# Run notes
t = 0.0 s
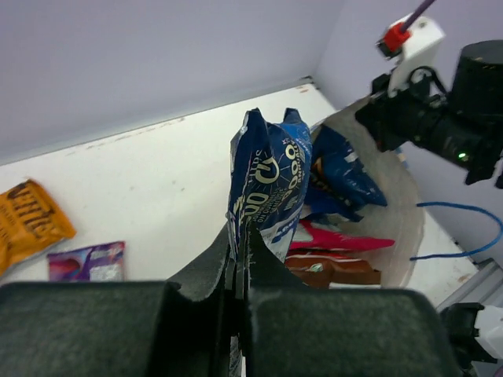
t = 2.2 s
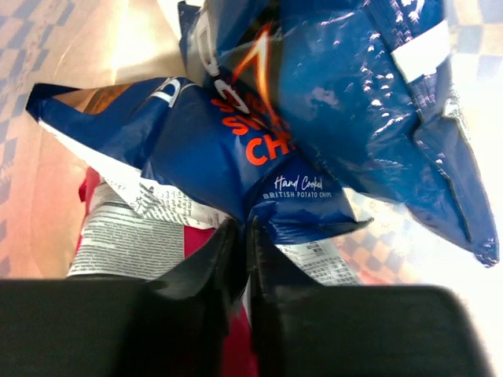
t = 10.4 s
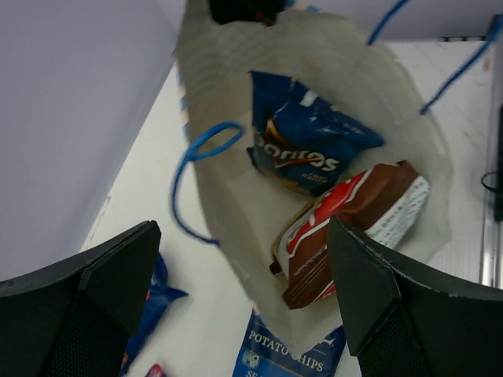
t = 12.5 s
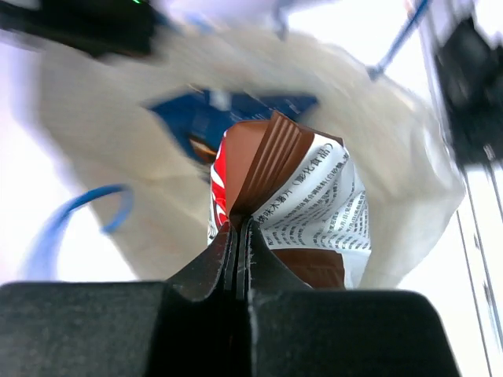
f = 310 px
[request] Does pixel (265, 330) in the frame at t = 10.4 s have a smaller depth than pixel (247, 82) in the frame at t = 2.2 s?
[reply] No.
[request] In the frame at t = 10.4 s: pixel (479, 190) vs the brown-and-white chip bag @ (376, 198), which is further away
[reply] Pixel (479, 190).
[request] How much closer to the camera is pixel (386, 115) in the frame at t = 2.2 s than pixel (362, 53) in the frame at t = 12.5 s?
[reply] 0.407 m.
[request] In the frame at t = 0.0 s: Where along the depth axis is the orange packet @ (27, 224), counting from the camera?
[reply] About 0.529 m.
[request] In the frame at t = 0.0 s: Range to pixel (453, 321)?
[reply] About 0.511 m.
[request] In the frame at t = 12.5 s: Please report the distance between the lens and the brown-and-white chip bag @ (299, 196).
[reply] About 0.138 m.
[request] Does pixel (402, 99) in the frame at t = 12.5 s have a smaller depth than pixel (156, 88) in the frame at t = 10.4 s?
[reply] Yes.
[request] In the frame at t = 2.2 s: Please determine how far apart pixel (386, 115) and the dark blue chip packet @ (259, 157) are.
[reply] About 0.052 m.
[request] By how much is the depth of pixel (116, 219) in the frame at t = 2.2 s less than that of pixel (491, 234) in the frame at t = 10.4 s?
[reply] 0.269 m.
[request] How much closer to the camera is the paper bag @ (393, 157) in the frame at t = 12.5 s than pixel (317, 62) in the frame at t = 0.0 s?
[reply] 0.537 m.
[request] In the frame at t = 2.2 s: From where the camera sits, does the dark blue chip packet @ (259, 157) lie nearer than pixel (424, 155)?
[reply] No.
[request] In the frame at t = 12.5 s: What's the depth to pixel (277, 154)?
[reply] About 0.132 m.
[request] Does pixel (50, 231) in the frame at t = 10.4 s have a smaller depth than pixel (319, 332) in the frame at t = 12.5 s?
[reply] No.
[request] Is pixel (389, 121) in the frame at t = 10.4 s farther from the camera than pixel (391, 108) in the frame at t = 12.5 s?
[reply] No.
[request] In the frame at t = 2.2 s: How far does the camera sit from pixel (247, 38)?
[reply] About 0.107 m.
